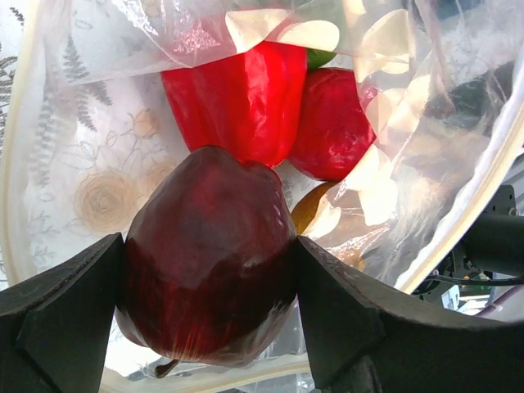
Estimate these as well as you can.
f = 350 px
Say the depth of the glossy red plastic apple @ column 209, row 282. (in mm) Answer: 114 mm.
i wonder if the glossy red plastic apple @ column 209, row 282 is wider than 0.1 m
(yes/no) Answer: No.
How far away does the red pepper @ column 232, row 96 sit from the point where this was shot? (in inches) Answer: Close to 7.6 in.
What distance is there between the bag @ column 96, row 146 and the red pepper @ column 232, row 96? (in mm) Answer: 89 mm or so.
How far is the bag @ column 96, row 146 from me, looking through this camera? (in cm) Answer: Roughly 21.7 cm from the viewpoint.
